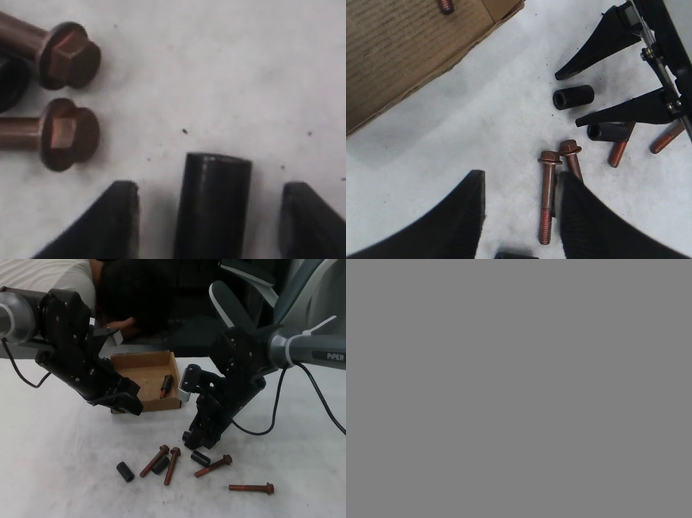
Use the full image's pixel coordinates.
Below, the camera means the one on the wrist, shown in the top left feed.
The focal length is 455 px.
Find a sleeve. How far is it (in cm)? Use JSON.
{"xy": [210, 226], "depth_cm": 12.0}
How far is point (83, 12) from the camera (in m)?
0.146
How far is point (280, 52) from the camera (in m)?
0.135
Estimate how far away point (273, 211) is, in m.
0.131
